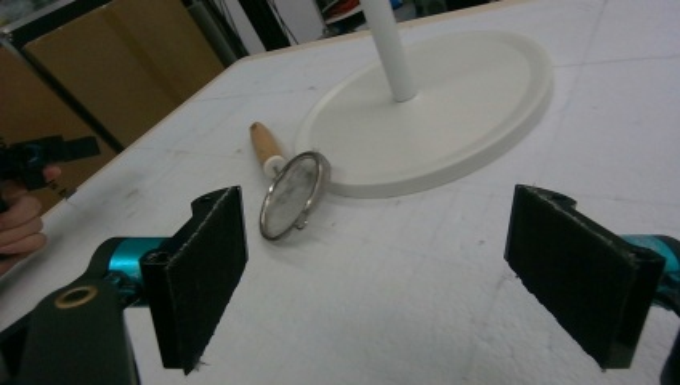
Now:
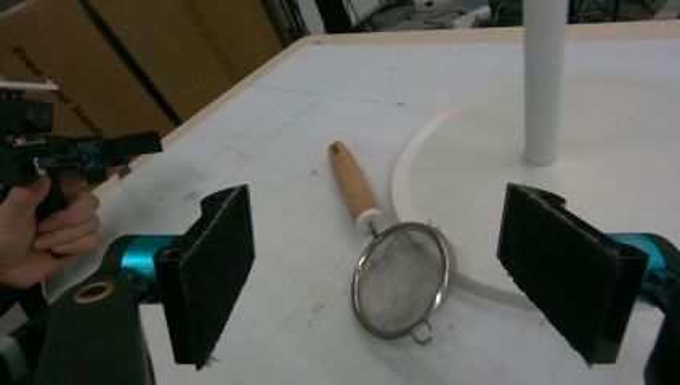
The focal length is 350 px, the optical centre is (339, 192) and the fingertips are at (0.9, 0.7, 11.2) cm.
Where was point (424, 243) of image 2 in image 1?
[313, 169]
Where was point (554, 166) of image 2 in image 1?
[413, 99]
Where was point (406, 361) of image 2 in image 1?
[298, 254]
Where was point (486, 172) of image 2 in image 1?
[367, 115]
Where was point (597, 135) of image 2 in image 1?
[445, 74]
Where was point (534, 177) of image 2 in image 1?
[400, 110]
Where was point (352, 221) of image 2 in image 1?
[263, 173]
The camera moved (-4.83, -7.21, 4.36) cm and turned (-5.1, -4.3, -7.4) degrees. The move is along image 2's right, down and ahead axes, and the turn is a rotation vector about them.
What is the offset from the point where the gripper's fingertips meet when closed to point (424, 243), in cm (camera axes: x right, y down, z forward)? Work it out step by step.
Same point in image 1: (313, 169)
Lens distortion: small
Without the rotation = (313, 169) rotated by (5.1, 4.3, 7.4) degrees = (344, 136)
Parallax in y = 136 - 243 = -107 px
Pixels from centre = 136 - 192 = -56 px
Depth = (focal length * move down - pixels from centre * move ahead) / parallax = (350 * (-7.21) - (-56) * 4.36) / (-107) = (-2523.5 - (-244.16)) / (-107) = -2279.34 / (-107) = 21.3 cm
Right of the camera = (x - centre x) * depth / focal length = (424 - 339) * 21.3 / 350 = 5.2 cm
Down from the camera = (y - centre y) * depth / focal length = (243 - 192) * 21.3 / 350 = 3.1 cm
Offset = (right, down, depth) - fingertips = (5.2, 3.1, 21.3) - (0.9, 0.7, 11.2) = (4.3, 2.4, 10.1) cm
Between the fingers? no
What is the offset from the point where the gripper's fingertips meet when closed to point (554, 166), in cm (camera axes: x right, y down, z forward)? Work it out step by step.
Same point in image 1: (413, 99)
Lens distortion: small
Without the rotation = (413, 99) rotated by (5.1, 4.3, 7.4) degrees = (457, 75)
Parallax in x = 457 - 554 = -97 px
Pixels from centre = 457 - 339 = 118 px
Depth = (focal length * move right - pixels from centre * move ahead) / parallax = (350 * (-4.83) - 118 * 4.36) / (-97) = (-1690.5 - 514.48) / (-97) = -2204.98 / (-97) = 22.7 cm
Right of the camera: about 14.1 cm
Down from the camera: about -1.7 cm
Offset = (right, down, depth) - fingertips = (14.1, -1.7, 22.7) - (0.9, 0.7, 11.2) = (13.2, -2.4, 11.5) cm
Between the fingers? no
